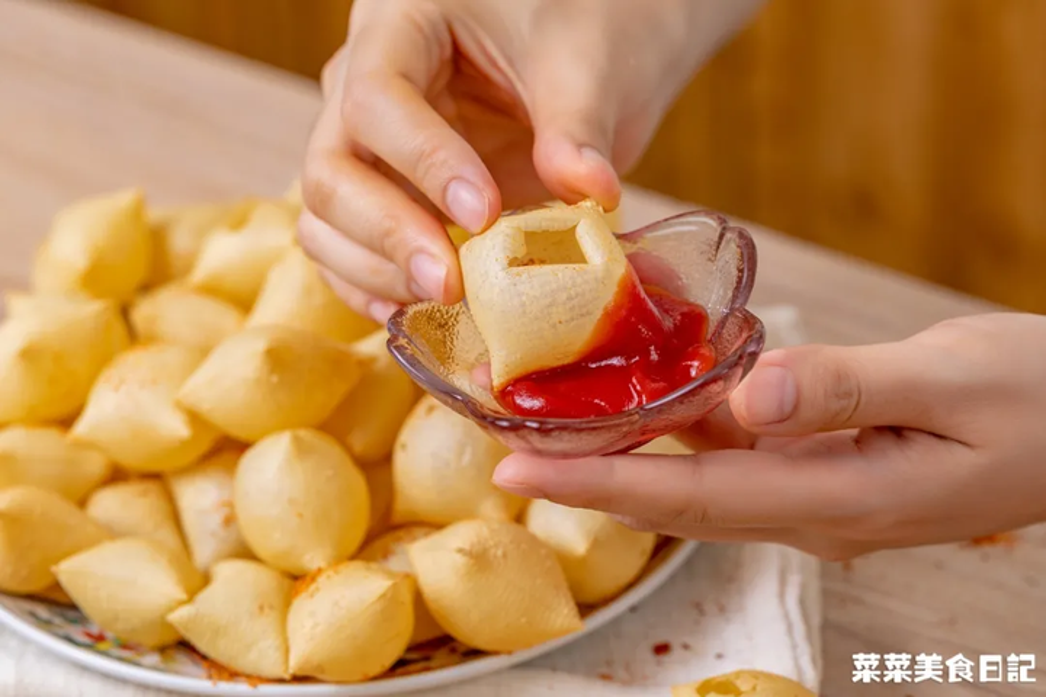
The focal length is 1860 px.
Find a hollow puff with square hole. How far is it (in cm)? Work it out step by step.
Location: (542, 286)
Opposite edges: (491, 381), (593, 202)
Size in pixels = sqrt((593 - 491)**2 + (381 - 202)**2) = 206 px
Real size ~ 4.6 cm
Depth = focal length * real size / size in pixels = 1860 * 4.6 / 206 = 41.5 cm
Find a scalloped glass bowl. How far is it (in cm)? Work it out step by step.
Location: (658, 263)
Opposite edges: (432, 394), (748, 295)
Size in pixels = sqrt((748 - 432)**2 + (394 - 295)**2) = 331 px
Real size ~ 7.8 cm
Depth = focal length * real size / size in pixels = 1860 * 7.8 / 331 = 43.8 cm
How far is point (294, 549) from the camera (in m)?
0.486
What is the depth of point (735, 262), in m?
0.449
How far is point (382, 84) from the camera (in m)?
0.487
